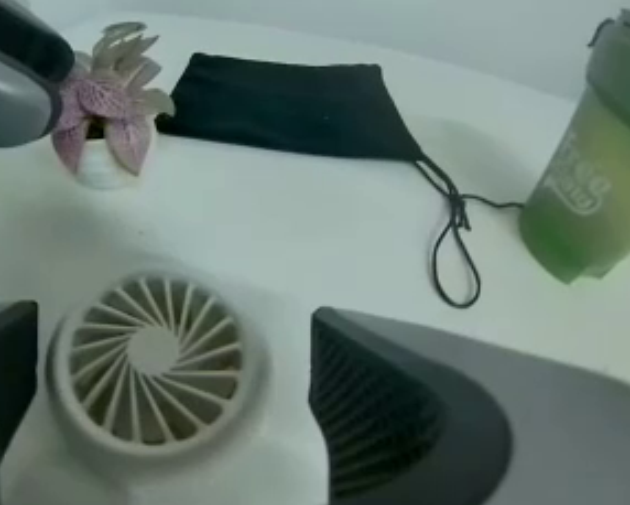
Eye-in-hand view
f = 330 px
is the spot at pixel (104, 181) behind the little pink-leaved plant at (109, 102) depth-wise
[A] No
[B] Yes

[B] Yes

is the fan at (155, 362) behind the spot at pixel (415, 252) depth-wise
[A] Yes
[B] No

[B] No

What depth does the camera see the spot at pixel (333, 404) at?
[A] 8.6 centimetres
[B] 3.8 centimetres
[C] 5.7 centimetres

[A] 8.6 centimetres

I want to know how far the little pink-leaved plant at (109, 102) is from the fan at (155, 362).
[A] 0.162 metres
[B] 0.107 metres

[B] 0.107 metres

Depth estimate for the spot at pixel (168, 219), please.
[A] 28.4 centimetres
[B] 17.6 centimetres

[B] 17.6 centimetres

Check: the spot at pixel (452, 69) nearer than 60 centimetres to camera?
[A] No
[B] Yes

[B] Yes

